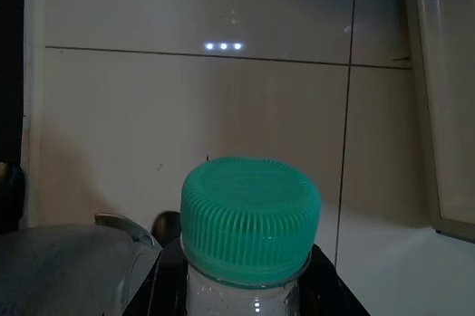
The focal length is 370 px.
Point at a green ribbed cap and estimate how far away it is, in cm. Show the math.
Position in the image: (250, 210)
Edges: (180, 217), (317, 226)
Size in pixels = sqrt((317 - 180)^2 + (226 - 217)^2) = 137 px
Physical size ≈ 2.7 cm
Depth = focal length * physical size / size in pixels = 370 * 2.7 / 137 = 7.3 cm
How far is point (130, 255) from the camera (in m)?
0.280
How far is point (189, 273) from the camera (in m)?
0.077
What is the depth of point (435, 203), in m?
0.573
